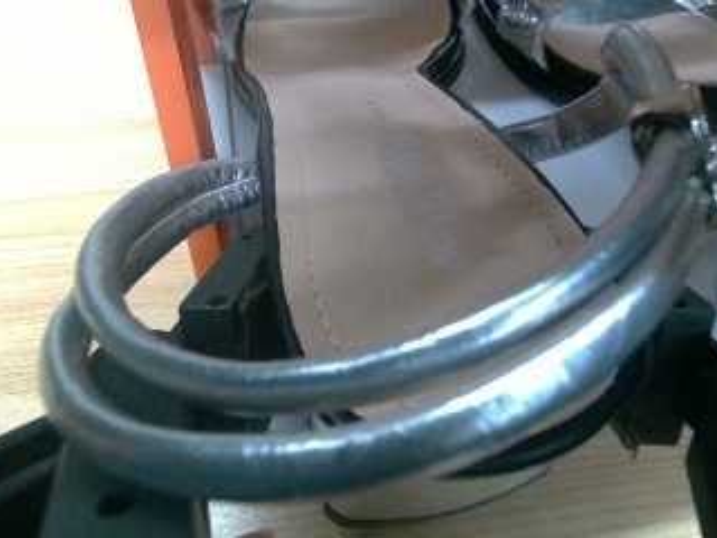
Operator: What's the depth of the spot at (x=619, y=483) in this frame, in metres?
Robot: Maybe 0.113 metres.
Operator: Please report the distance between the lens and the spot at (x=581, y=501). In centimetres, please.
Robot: Approximately 11.1 centimetres.
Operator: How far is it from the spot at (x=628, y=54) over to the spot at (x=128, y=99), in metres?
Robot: Somewhere around 0.170 metres.
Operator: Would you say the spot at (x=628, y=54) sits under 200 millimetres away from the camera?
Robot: Yes.
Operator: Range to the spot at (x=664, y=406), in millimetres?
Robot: 71 millimetres.
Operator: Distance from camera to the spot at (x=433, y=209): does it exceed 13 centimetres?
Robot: No.
